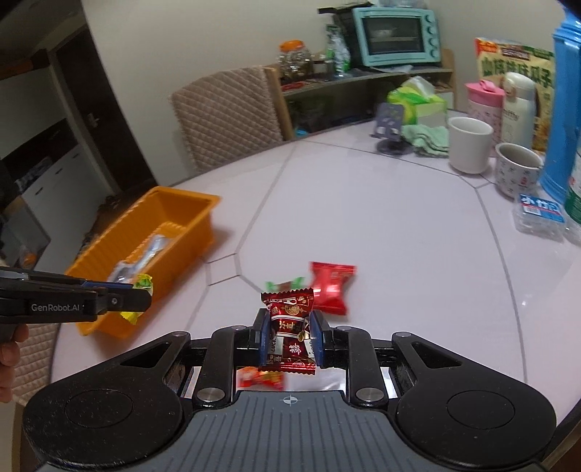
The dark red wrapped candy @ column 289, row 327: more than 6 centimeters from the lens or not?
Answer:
yes
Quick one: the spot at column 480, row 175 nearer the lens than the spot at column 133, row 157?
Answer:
yes
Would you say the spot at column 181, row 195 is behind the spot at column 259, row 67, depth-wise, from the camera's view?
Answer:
no
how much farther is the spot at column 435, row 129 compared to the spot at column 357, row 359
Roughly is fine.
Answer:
about 40 centimeters
